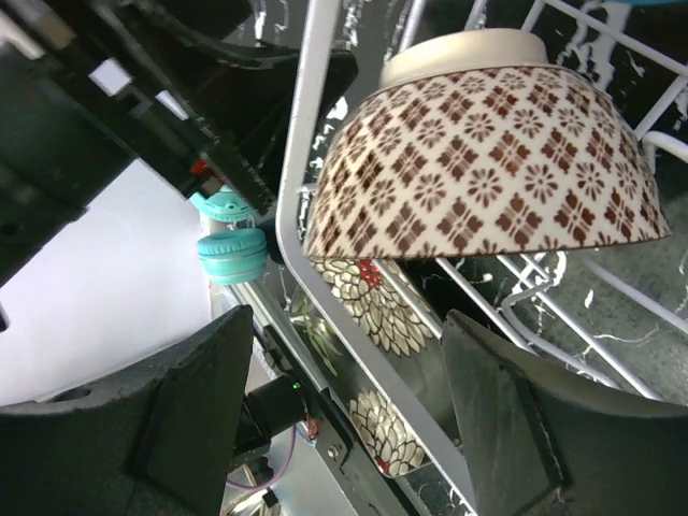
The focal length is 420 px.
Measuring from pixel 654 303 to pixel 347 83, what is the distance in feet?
0.56

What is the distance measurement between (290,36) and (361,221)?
29.2 centimetres

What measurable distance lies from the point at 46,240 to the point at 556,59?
0.23 m

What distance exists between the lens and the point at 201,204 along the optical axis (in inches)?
16.36

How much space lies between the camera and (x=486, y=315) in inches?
10.39

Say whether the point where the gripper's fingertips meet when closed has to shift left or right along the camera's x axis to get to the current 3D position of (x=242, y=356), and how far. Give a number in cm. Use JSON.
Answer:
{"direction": "left", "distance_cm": 3.2}

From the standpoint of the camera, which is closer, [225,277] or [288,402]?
[225,277]

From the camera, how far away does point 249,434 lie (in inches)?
18.56

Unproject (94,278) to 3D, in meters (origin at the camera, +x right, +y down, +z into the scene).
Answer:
(-0.383, 0.025, 0.630)

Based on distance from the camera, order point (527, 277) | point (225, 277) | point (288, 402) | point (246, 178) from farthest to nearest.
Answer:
point (288, 402) → point (225, 277) → point (527, 277) → point (246, 178)

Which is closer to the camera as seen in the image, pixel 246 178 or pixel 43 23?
pixel 43 23

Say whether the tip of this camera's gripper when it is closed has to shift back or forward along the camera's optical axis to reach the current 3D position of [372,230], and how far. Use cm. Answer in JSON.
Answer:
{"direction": "back", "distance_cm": 3.9}

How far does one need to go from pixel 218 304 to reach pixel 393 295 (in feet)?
1.73

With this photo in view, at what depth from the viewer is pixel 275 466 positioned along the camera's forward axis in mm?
766

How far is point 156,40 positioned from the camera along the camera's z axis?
0.373 ft

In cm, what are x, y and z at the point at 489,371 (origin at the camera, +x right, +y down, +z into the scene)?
(3.3, 2.5, 9.8)

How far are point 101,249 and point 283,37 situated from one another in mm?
428

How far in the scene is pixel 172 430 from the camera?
83mm

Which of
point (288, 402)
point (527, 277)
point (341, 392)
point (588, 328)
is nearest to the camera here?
point (588, 328)

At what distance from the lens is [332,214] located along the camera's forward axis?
123mm

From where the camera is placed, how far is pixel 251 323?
0.483 feet

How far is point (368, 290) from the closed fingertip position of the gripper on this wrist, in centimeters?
19.9

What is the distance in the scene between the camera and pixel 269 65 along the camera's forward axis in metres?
0.15

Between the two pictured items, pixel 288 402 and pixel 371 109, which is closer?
pixel 371 109

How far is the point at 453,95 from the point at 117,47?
0.10 metres

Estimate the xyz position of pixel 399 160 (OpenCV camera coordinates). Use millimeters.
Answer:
(14, -27, 112)

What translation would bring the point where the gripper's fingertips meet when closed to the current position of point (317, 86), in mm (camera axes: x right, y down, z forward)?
(-11, -91, 22)
